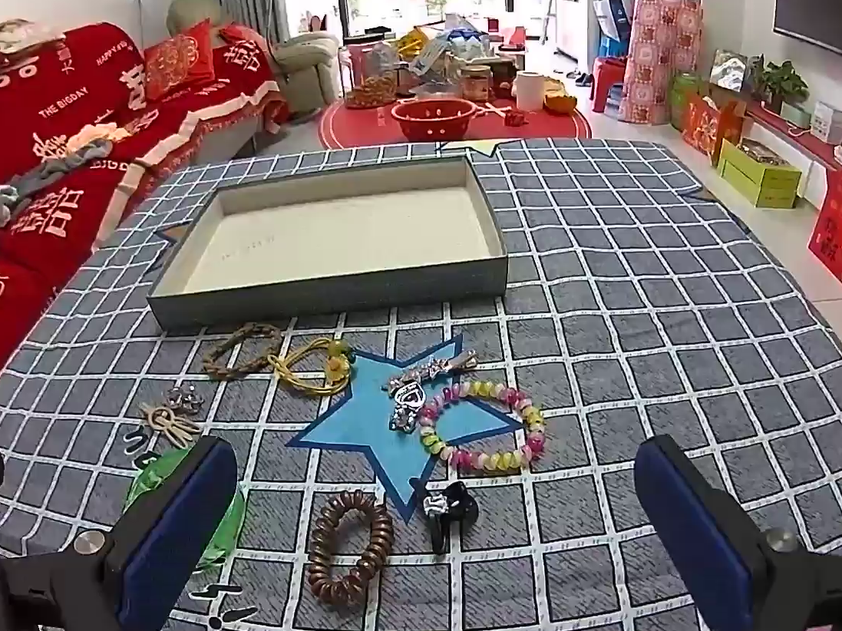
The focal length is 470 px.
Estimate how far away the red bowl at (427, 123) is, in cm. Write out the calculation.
Real size ≈ 14.8 cm
Edges: (397, 120), (471, 118)
Size in pixels = sqrt((471 - 397)^2 + (120 - 118)^2) = 74 px
Distance from the camera = focal length * real size / size in pixels = 470 * 14.8 / 74 = 94.0 cm
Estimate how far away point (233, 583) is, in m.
0.19
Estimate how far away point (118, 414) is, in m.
0.28
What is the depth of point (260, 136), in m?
2.27
